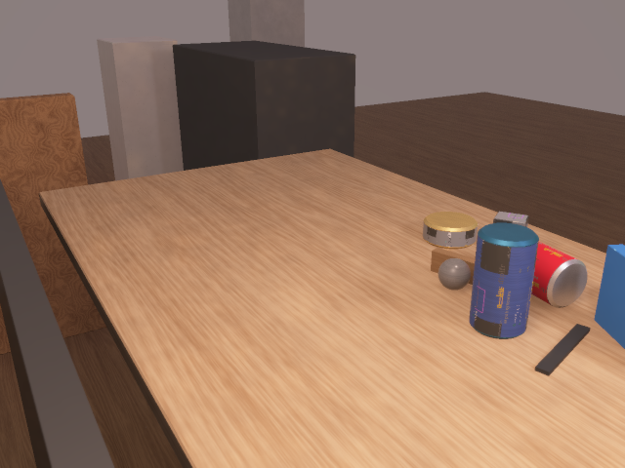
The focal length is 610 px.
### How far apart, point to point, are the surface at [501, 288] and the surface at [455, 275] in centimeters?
around 12.1cm

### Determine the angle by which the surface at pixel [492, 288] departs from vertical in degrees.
around 0°

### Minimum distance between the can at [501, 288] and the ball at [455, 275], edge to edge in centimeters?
around 5.2cm

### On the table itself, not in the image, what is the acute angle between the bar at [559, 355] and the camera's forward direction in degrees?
around 42°

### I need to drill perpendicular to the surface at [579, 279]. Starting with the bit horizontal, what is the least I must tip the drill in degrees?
around 0°

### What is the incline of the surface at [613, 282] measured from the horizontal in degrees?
around 90°

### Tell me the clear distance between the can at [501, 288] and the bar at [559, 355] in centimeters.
around 3.9cm

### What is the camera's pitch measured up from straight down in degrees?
around 68°

